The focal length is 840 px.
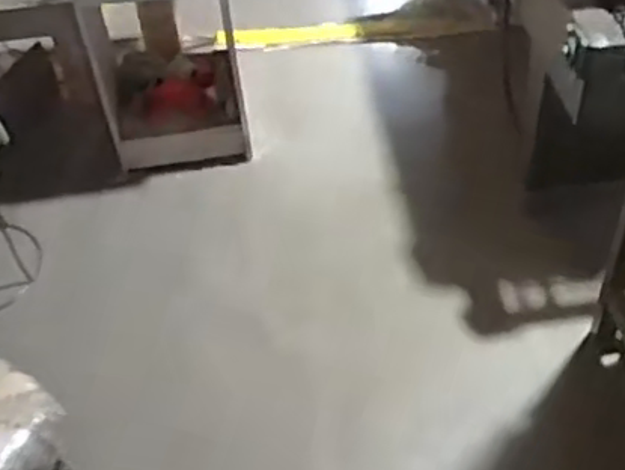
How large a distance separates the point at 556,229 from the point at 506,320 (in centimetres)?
28.5

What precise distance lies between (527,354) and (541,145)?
53.7 centimetres

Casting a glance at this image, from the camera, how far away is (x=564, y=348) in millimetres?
1988

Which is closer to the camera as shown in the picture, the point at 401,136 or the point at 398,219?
the point at 398,219

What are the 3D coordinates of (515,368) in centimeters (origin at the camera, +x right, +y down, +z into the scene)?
(48.3, 31.6, 195.9)

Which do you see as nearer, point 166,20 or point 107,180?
point 107,180

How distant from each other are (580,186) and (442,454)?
2.554ft

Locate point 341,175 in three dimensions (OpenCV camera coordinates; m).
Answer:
(0.087, -0.175, 2.512)

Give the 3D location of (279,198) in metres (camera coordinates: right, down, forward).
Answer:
(-0.091, -0.102, 2.389)

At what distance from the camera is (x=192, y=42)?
2.810m

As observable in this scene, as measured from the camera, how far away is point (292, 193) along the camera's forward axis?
7.932ft

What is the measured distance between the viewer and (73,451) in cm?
168.2

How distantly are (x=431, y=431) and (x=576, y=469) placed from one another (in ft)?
1.047

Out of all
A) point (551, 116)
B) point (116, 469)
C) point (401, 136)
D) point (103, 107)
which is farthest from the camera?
point (401, 136)

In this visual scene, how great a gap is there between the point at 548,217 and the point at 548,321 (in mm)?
288

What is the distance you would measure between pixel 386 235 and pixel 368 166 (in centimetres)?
28.0

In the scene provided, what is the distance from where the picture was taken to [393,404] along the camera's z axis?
189.1 centimetres

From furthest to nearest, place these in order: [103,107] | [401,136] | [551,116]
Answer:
1. [401,136]
2. [103,107]
3. [551,116]

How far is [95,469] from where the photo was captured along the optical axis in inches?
66.62

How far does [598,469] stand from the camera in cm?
169.7

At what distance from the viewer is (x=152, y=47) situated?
2.734m

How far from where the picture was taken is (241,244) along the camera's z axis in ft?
7.379

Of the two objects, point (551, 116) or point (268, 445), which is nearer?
point (268, 445)
